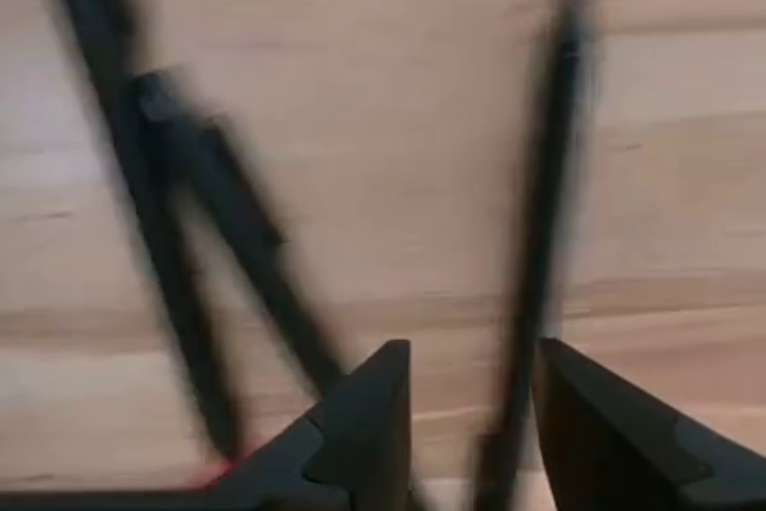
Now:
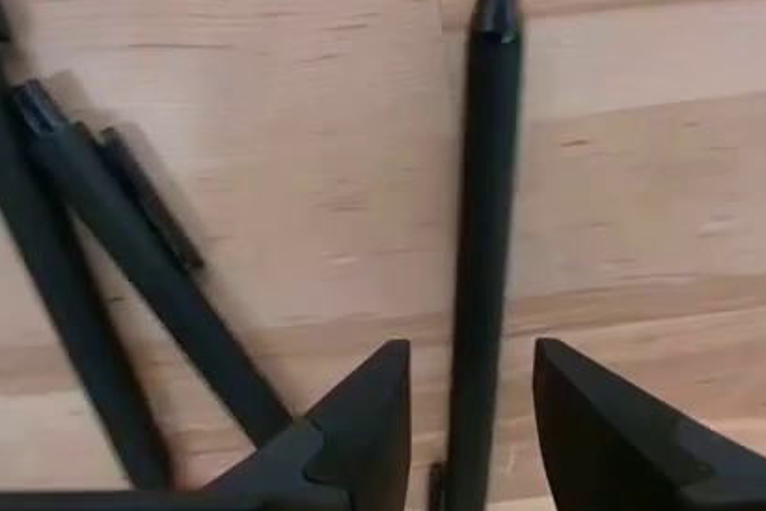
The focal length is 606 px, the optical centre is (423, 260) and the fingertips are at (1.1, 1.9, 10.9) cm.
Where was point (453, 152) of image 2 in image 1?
[519, 151]
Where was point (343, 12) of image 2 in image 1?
[429, 23]
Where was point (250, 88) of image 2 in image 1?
[345, 85]
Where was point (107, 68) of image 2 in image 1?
[221, 61]
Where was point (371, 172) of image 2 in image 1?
[448, 166]
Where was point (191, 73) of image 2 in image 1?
[294, 69]
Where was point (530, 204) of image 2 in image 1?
[587, 200]
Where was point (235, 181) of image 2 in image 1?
[324, 167]
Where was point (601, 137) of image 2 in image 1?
[653, 142]
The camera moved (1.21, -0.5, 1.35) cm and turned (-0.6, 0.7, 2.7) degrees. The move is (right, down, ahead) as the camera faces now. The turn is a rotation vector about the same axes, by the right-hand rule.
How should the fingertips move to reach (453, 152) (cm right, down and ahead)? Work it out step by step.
Match in image 1: (519, 151)
Lens distortion: small
Without the rotation = (519, 151) rotated by (0.6, -0.7, -2.7) degrees = (506, 140)
Shift in x = 506 - 453 = 53 px
Pixels from centre = 506 - 423 = 83 px
Depth = (focal length * move right - pixels from centre * move ahead) / shift = (606 * 1.21 - 83 * 1.35) / 53 = (733.26 - 112.05) / 53 = 621.21 / 53 = 11.7 cm
Right of the camera = (x - centre x) * depth / focal length = (453 - 423) * 11.7 / 606 = 0.6 cm
Down from the camera = (y - centre y) * depth / focal length = (152 - 260) * 11.7 / 606 = -2.1 cm
Offset = (right, down, depth) - fingertips = (0.6, -2.1, 11.7) - (1.1, 1.9, 10.9) = (-0.5, -4.0, 0.8) cm
Would the fingertips close on that exact spot? no
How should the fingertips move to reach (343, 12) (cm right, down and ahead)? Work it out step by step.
Match in image 1: (429, 23)
Lens distortion: small
Without the rotation = (429, 23) rotated by (0.6, -0.7, -2.7) degrees = (410, 16)
Shift in x = 410 - 343 = 67 px
Pixels from centre = 410 - 423 = -13 px
Depth = (focal length * move right - pixels from centre * move ahead) / shift = (606 * 1.21 - (-13) * 1.35) / 67 = (733.26 - (-17.55)) / 67 = 750.81 / 67 = 11.2 cm
Right of the camera = (x - centre x) * depth / focal length = (343 - 423) * 11.2 / 606 = -1.5 cm
Down from the camera = (y - centre y) * depth / focal length = (12 - 260) * 11.2 / 606 = -4.6 cm
Offset = (right, down, depth) - fingertips = (-1.5, -4.6, 11.2) - (1.1, 1.9, 10.9) = (-2.6, -6.5, 0.3) cm
Would the fingertips close on that exact spot? no
